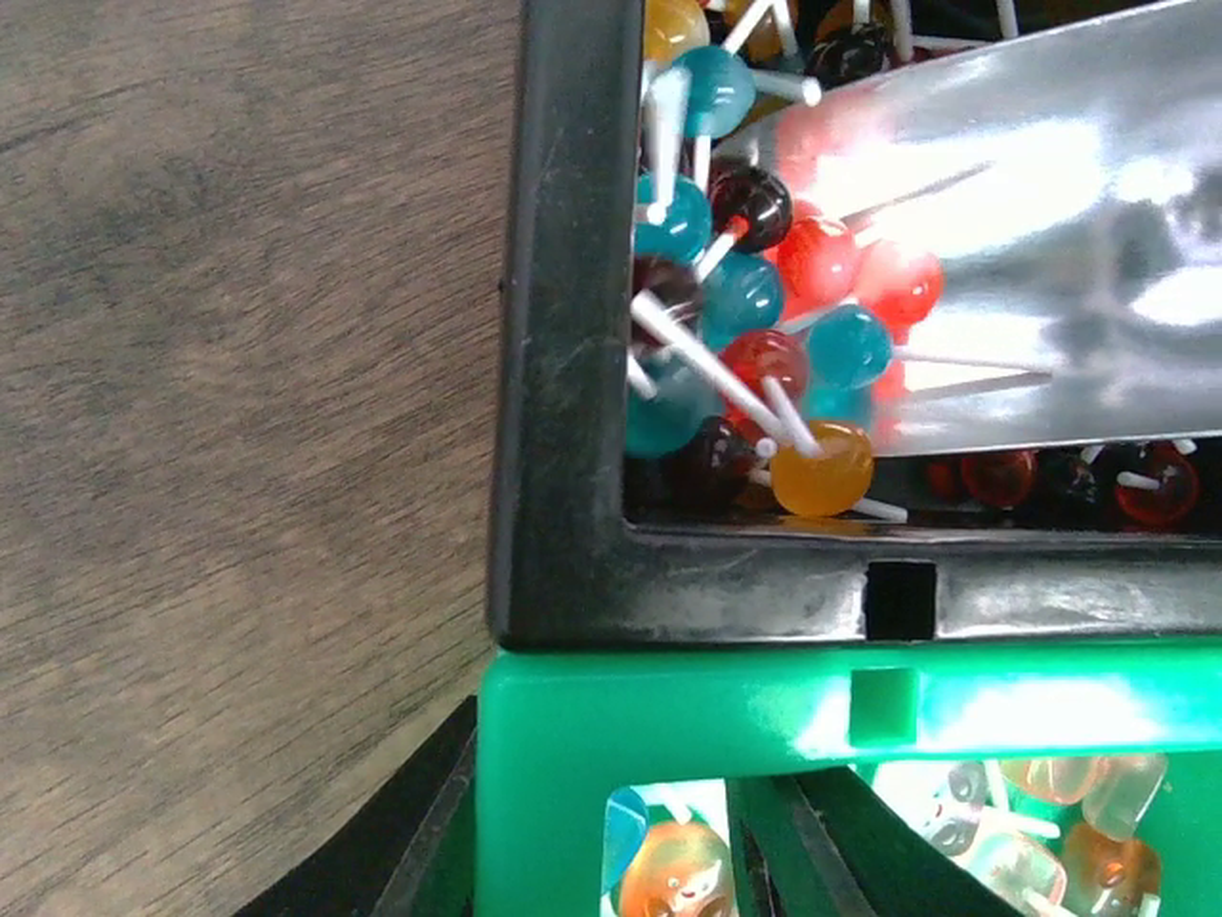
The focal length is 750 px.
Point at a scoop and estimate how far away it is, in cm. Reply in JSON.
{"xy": [1051, 161], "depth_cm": 11.0}
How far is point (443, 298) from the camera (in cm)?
13.4
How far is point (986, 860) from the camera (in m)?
0.152
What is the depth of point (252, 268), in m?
0.126
